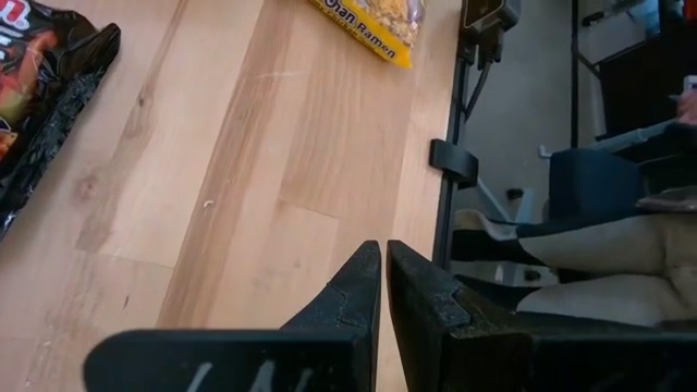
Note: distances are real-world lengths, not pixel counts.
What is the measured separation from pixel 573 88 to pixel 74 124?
246.8 cm

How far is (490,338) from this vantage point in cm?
4.4

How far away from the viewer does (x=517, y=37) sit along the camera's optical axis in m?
1.882

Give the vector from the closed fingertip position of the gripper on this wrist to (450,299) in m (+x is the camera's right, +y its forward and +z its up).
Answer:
(0.009, -0.042, 0.000)

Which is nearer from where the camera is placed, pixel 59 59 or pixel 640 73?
pixel 59 59

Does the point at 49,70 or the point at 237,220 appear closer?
the point at 49,70

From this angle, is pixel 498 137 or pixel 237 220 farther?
pixel 498 137

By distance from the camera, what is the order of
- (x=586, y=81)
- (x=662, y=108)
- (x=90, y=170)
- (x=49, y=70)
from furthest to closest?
(x=586, y=81)
(x=662, y=108)
(x=90, y=170)
(x=49, y=70)

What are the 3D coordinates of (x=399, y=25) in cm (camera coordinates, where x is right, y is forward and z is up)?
(3.6, 26.6, 13.1)

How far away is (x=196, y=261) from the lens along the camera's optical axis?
0.198 metres

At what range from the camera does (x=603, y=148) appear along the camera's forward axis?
106.3cm

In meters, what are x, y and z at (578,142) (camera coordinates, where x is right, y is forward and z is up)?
(1.304, 2.007, 0.329)

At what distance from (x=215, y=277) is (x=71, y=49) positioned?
13.3 centimetres

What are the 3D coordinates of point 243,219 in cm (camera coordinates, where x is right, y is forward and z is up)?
(-6.6, 21.5, -1.2)

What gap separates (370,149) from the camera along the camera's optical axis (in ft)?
0.901

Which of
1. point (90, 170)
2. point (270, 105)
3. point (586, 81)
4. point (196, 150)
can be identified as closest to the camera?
point (90, 170)

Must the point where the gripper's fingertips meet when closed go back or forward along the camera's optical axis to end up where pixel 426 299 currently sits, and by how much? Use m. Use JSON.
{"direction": "back", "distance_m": 0.041}

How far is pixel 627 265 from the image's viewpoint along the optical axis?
2.482 ft

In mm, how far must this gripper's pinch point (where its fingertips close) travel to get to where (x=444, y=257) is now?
199

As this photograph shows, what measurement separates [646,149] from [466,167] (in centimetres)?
102.8

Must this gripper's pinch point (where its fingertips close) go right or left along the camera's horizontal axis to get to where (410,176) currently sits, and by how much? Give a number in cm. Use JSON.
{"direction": "right", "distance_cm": 3.8}

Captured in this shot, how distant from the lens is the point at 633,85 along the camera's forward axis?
6.645 ft

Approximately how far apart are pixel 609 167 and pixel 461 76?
3.048 feet

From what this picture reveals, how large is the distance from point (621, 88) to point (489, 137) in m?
1.143

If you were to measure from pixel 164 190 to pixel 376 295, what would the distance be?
167 mm

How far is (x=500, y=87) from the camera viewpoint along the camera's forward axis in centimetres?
173.1

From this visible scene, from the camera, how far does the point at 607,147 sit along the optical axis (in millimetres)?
1060
